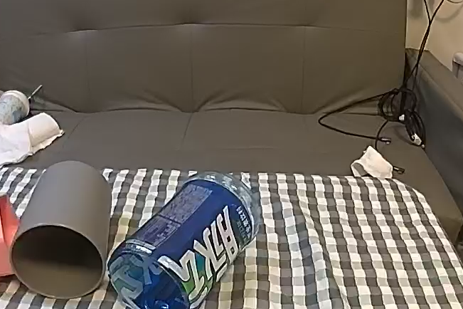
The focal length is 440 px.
[request] length the blue bottle seen at (163, 270) please
[inches]
[reply] 4.8 in.
[request] How far are the blue bottle seen at (163, 270) and the grey cup seen at (60, 241) from each other in inches?
[reply] 4.9 in.
[request] How wide does the hand have to open to take the blue bottle seen at (163, 270) in inches?
[reply] 2.3 in.
[request] Which is further into the scene, the blue bottle seen at (163, 270) or the grey cup seen at (60, 241)?
[reply] The grey cup.
